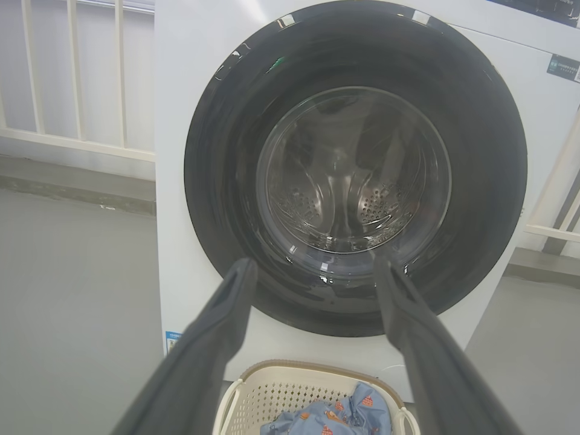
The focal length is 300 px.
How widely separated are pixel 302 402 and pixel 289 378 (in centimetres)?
5.6

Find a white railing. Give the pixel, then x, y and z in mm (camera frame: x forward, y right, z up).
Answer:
[45,139], at (1272, -992, 318)

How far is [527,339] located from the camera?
862mm

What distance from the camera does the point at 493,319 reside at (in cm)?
93.9

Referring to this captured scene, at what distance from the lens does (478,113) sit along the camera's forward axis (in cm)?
34.8

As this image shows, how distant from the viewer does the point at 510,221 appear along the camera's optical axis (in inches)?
15.18

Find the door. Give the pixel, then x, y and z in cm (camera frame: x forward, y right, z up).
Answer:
(480, 182), at (38.4, 26.1, 4.8)

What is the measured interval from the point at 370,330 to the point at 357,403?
143mm

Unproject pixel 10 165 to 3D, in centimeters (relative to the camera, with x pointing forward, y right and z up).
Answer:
(133.6, -118.9, 22.3)

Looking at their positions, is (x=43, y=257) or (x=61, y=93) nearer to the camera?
(x=43, y=257)

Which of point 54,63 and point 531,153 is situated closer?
point 531,153

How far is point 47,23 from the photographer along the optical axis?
110.8 cm

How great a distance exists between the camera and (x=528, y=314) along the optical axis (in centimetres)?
98.4

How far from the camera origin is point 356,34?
334mm

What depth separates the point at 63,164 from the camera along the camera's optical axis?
141.1cm

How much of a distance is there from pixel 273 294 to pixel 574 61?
540 millimetres

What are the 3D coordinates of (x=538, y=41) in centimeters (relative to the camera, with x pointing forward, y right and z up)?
(33.7, 31.8, 22.7)

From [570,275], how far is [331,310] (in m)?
1.37

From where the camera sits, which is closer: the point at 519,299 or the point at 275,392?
the point at 275,392
